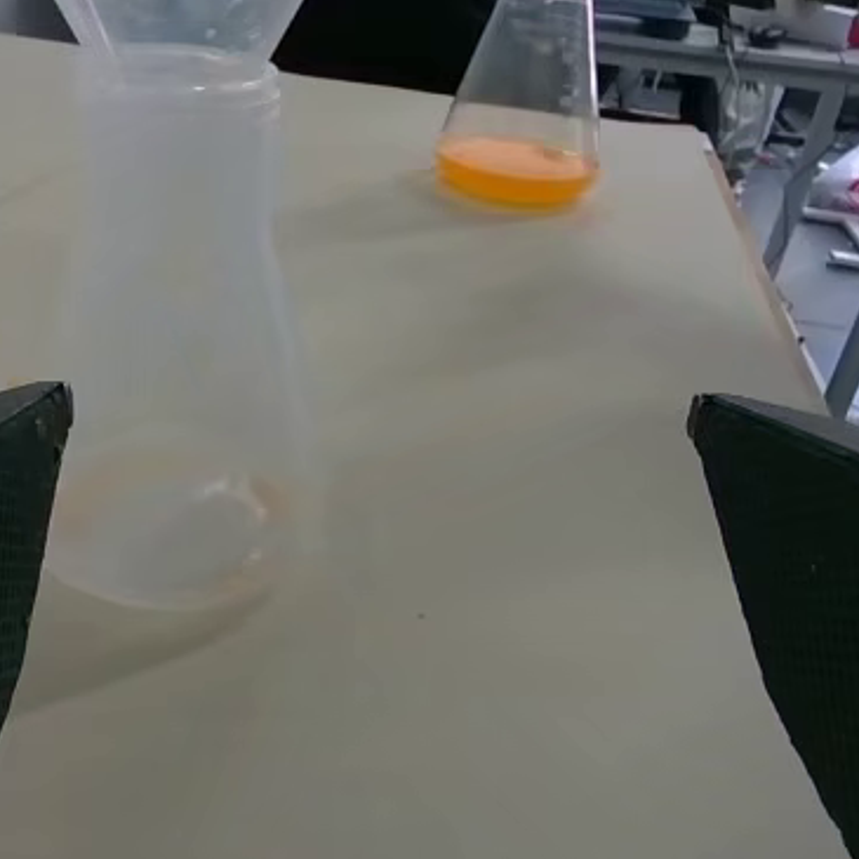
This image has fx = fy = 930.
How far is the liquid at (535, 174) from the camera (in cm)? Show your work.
Actual size ~ 9.0 cm
Endpoints: (437, 162), (594, 182)
Apparent size = sqrt((594 - 437)**2 + (182 - 162)**2) = 158 px
Distance = focal length * actual size / apparent size = 930 * 9.0 / 158 = 53.0 cm
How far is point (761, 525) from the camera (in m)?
0.087
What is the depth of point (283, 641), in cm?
22.3
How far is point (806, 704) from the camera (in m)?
0.078
